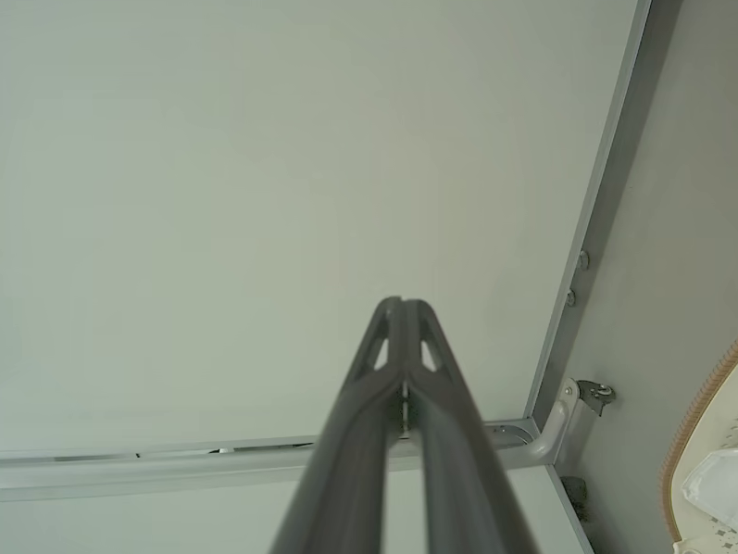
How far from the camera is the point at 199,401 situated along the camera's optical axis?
902mm

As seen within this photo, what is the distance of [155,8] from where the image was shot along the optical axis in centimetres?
56.8

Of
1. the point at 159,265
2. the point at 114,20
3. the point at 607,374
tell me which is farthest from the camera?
the point at 607,374

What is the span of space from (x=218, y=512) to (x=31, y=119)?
27.20 inches

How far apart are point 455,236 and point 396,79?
0.270 meters

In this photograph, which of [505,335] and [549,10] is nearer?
[549,10]

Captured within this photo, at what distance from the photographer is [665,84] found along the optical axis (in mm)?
649

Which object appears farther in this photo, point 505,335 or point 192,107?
point 505,335

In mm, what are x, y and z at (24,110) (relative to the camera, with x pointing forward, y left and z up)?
(608, 460, 222)

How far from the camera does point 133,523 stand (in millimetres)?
798

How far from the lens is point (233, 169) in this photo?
0.681m

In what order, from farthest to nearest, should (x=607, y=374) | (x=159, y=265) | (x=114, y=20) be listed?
(x=607, y=374) > (x=159, y=265) > (x=114, y=20)

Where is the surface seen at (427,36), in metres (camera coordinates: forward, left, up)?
(0.602, -0.079, 0.323)

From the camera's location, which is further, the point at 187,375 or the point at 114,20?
the point at 187,375

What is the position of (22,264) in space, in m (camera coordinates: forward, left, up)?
(0.718, 0.541, 0.019)

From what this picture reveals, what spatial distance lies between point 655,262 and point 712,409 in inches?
12.87

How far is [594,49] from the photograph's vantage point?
61.8cm

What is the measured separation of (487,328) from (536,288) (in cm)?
12.1

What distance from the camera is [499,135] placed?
2.223ft

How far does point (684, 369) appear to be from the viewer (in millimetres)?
629

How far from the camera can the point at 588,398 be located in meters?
0.795

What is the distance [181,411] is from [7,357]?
1.020 ft

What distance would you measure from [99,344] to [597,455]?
3.097ft
